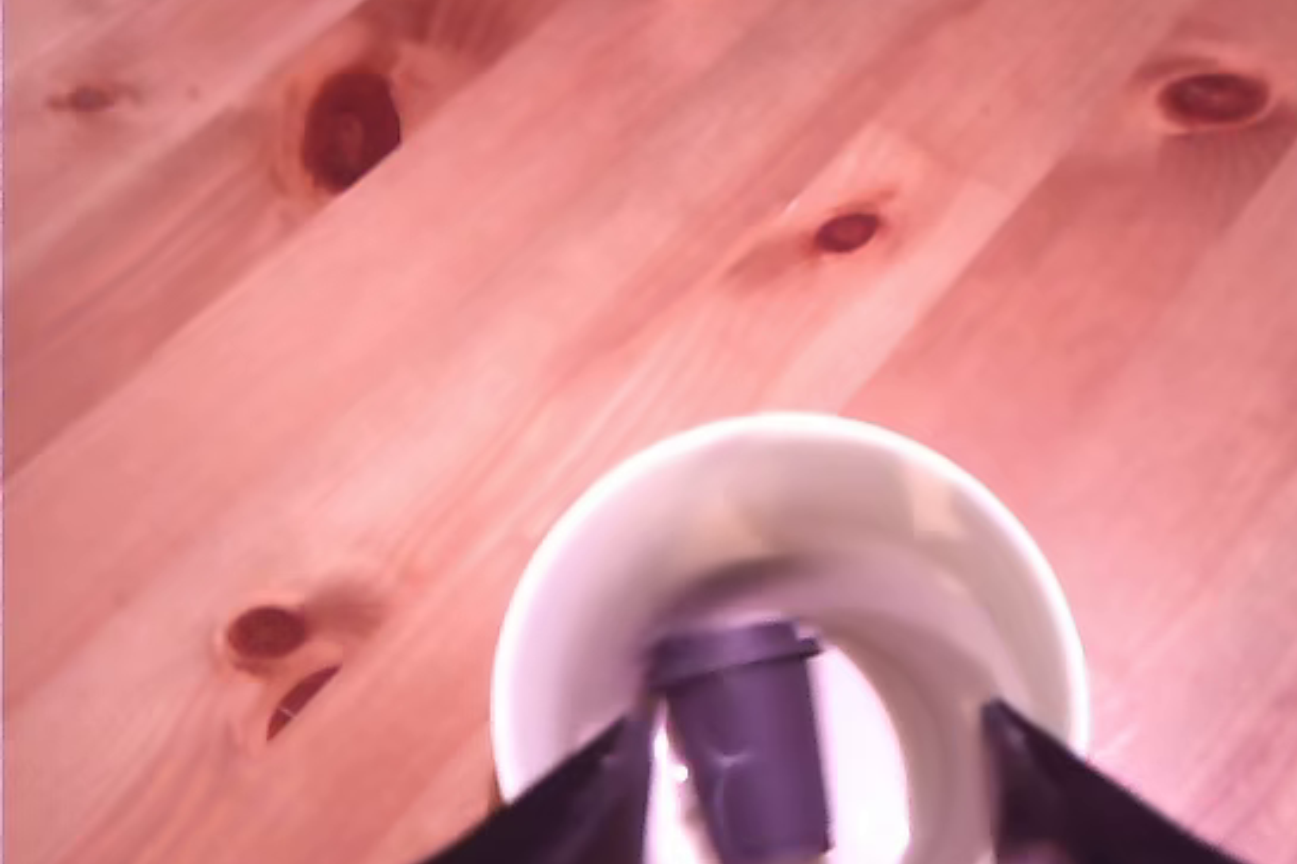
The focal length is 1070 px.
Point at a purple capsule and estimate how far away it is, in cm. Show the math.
Location: (743, 739)
Endpoints: (676, 753), (819, 745)
Span in the image = √((819 − 676)² + (753 − 745)²) = 143 px
Physical span ≈ 2.8 cm
Distance from the camera = focal length × physical span ÷ span in the image = 1070 × 2.8 ÷ 143 = 21.0 cm
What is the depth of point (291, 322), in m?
0.266
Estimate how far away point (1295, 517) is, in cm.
24.3
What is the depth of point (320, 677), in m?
0.229
